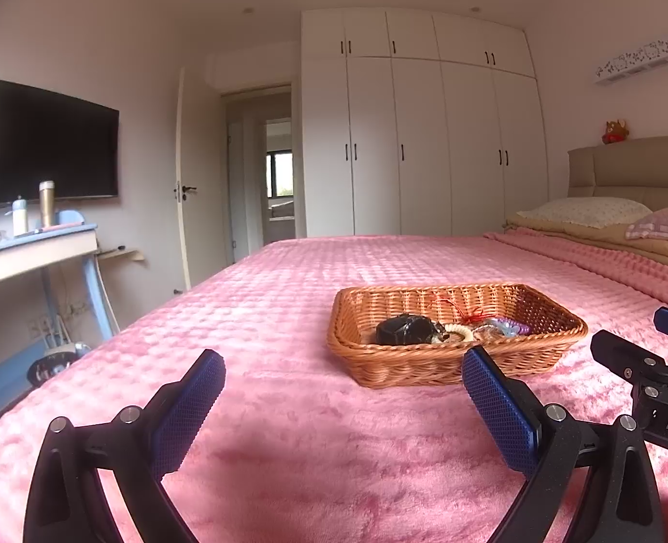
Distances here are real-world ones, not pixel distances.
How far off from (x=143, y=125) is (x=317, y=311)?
2.013 meters

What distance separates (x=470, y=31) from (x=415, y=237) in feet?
6.930

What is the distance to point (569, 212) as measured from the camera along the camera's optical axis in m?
1.042

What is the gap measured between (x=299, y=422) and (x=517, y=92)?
2.842 m

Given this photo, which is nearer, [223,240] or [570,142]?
[570,142]

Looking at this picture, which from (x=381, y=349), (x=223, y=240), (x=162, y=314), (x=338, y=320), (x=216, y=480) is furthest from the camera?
(x=223, y=240)

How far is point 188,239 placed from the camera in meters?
2.199

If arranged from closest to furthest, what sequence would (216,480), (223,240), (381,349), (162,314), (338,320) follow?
(216,480) → (381,349) → (338,320) → (162,314) → (223,240)

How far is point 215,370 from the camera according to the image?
9.7cm

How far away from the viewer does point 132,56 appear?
1269 millimetres

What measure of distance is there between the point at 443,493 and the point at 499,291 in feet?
1.105

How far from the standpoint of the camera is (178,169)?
198.5 centimetres

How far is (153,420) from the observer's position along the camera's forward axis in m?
0.060

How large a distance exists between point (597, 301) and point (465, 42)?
2.503m

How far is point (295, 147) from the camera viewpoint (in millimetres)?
2498

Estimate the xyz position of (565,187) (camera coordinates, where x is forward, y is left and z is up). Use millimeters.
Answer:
(1780, -1852, 672)

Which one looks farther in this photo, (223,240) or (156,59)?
(223,240)

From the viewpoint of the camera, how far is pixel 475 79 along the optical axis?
1.883 metres

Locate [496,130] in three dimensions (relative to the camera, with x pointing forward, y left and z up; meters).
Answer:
(1.972, -1.324, 1.159)

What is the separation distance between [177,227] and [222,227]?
0.824 meters

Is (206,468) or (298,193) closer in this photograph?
(206,468)

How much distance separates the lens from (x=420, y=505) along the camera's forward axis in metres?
0.141

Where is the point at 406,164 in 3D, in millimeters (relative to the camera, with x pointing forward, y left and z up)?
(2094, -542, 810)
